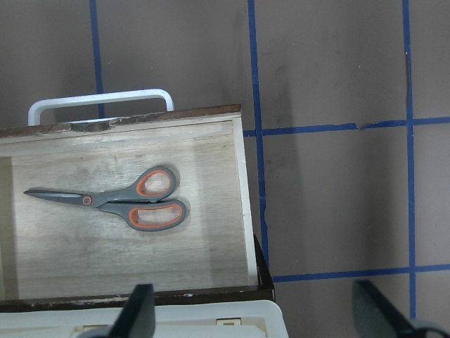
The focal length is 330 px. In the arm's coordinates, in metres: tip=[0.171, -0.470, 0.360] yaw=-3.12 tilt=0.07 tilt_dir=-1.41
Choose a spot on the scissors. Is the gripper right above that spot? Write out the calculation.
Scissors: at (138, 203)
Where the gripper would land: (239, 212)
Error right in the image ≈ -0.127 m
Error up in the image ≈ 0.012 m
Image right, in the arm's axes = (cos(yaw), sin(yaw)) = (cos(-3.12), sin(-3.12)) = (-1.000, -0.022)
Image up, in the arm's axes = (-sin(yaw), cos(yaw)) = (0.022, -1.000)
Move = error right × image right + error up × image up = -0.127 × (-1.000, -0.022) + 0.012 × (0.022, -1.000) = (0.127, -0.009) m
Target = tip + move = (0.171, -0.470) + (0.127, -0.009) = (0.298, -0.479) m
Length of the move = √(0.127² + (-0.009)²) = 0.127 m
Lined up (within 0.02 m)? 0.127 ≥ 0.02, so no
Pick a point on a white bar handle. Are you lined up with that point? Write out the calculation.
White bar handle: at (44, 105)
Where the gripper would land: (239, 212)
Error right in the image ≈ -0.228 m
Error up in the image ≈ 0.132 m
Image right, in the arm's axes = (cos(yaw), sin(yaw)) = (cos(-3.12), sin(-3.12)) = (-1.000, -0.022)
Image up, in the arm's axes = (-sin(yaw), cos(yaw)) = (0.022, -1.000)
Move = error right × image right + error up × image up = -0.228 × (-1.000, -0.022) + 0.132 × (0.022, -1.000) = (0.231, -0.127) m
Target = tip + move = (0.171, -0.470) + (0.231, -0.127) = (0.402, -0.597) m
Length of the move = √(0.231² + (-0.127)²) = 0.264 m
Lined up (within 0.02 m)? 0.264 ≥ 0.02, so no
